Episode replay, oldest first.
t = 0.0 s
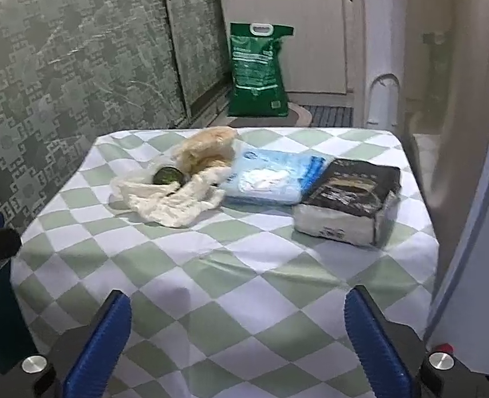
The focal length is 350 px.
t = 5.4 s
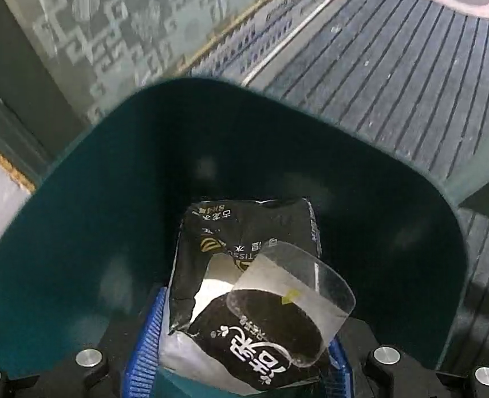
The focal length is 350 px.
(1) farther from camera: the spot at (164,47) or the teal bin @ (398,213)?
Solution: Given the spot at (164,47) and the teal bin @ (398,213), the farther one from the lens is the spot at (164,47).
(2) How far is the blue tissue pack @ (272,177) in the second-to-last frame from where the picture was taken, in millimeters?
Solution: From the look of it, the blue tissue pack @ (272,177) in the second-to-last frame is 265 millimetres from the camera.
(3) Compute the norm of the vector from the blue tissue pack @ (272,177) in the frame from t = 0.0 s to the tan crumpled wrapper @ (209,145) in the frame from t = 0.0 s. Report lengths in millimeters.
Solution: The tan crumpled wrapper @ (209,145) in the frame from t = 0.0 s lies at a distance from the blue tissue pack @ (272,177) in the frame from t = 0.0 s of about 64 millimetres.
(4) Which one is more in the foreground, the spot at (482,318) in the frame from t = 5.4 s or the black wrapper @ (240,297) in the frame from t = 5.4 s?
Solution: Between the black wrapper @ (240,297) in the frame from t = 5.4 s and the spot at (482,318) in the frame from t = 5.4 s, the nearer to the camera turns out to be the black wrapper @ (240,297) in the frame from t = 5.4 s.
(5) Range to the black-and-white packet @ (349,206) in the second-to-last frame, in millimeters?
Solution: The black-and-white packet @ (349,206) in the second-to-last frame is at a depth of 192 millimetres.
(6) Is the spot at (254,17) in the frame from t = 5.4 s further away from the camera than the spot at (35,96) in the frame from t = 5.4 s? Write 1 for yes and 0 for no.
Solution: 1
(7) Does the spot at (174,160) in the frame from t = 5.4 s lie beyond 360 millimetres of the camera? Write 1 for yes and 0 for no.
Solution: 0
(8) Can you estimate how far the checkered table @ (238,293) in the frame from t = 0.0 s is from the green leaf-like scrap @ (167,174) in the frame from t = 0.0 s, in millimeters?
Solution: Measured in 3D, the distance from the green leaf-like scrap @ (167,174) in the frame from t = 0.0 s to the checkered table @ (238,293) in the frame from t = 0.0 s is 132 millimetres.
